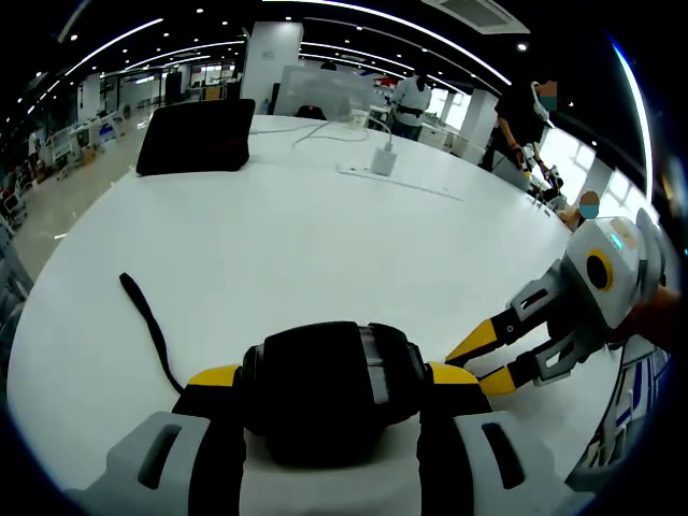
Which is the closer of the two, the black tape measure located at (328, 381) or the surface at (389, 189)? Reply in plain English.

The black tape measure located at (328, 381) is closest.

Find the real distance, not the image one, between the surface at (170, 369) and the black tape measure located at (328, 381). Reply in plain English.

It's about 136 millimeters.

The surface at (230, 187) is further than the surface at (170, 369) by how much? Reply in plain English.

Around 188 millimeters, I think.

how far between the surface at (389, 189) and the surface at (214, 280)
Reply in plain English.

Estimated: 342 millimeters.

